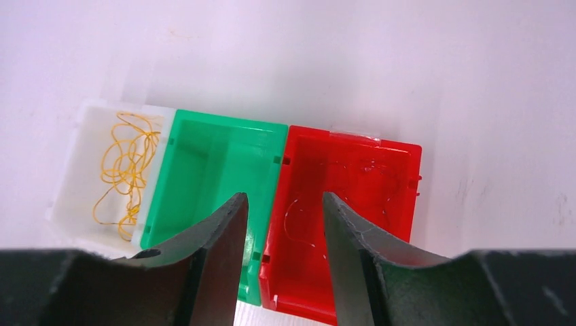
The separation between the fingertips and the green tray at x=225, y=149 measures 23.2 centimeters.
